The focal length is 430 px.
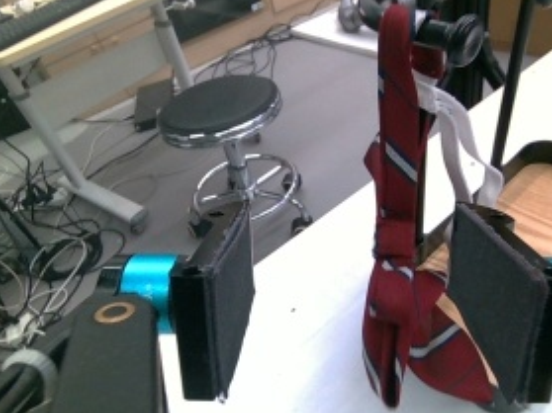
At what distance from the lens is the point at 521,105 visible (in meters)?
0.423

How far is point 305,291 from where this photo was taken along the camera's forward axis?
30.2 centimetres

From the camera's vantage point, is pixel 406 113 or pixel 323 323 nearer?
pixel 406 113

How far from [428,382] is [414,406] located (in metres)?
0.046

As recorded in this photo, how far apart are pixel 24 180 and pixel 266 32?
162.5 cm

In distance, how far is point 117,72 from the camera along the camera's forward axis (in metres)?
1.648

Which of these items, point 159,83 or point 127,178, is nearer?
point 127,178

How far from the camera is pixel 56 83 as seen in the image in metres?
1.488

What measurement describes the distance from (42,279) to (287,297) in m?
1.330

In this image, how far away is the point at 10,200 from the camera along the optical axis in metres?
1.745

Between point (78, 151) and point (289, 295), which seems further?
point (78, 151)

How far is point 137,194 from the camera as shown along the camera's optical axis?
1.654 m

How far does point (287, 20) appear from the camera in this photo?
9.055 feet

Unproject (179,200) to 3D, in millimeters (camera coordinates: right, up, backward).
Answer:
(-341, 20, -1563)

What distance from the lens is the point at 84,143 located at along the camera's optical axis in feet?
6.881

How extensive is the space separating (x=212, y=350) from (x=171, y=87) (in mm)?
2343

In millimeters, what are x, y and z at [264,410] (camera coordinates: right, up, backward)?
(-6, -117, -244)
